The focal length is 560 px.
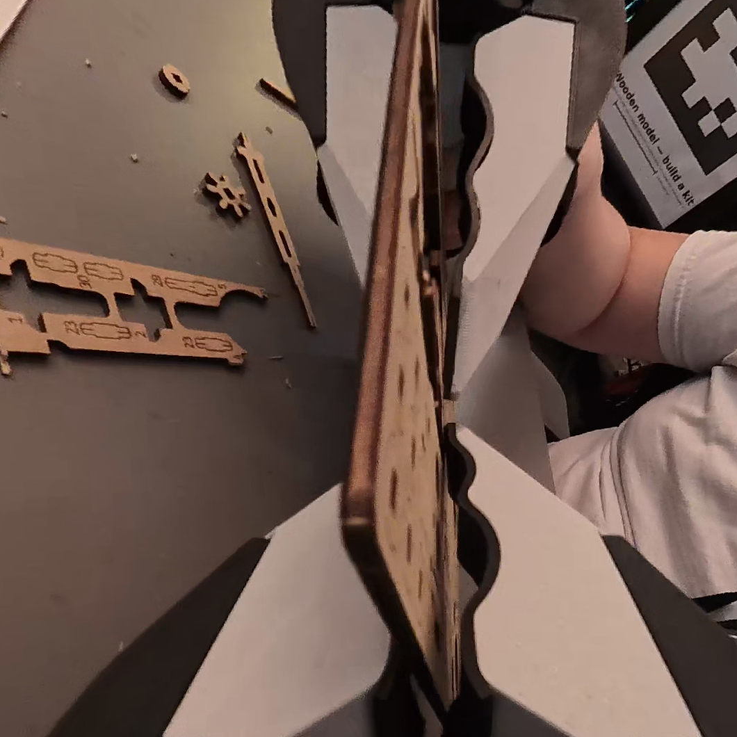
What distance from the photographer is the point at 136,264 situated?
18.4cm

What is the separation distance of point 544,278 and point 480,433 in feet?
0.510

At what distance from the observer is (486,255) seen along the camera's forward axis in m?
0.133

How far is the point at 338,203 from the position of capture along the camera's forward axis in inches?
5.77

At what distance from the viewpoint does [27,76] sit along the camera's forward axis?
0.631 ft

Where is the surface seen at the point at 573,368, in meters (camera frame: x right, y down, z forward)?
(0.400, 0.006, 1.062)

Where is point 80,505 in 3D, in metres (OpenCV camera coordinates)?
(-0.066, 0.034, 0.137)

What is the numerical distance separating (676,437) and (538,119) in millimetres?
288

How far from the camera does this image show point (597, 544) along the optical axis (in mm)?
85

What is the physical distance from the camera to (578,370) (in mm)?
1069

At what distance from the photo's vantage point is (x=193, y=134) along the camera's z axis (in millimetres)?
230

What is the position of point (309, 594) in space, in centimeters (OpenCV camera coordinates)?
(-0.9, 3.4, 8.1)

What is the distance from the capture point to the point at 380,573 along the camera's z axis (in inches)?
1.97

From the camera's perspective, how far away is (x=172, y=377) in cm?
17.2

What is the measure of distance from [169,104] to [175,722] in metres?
0.215
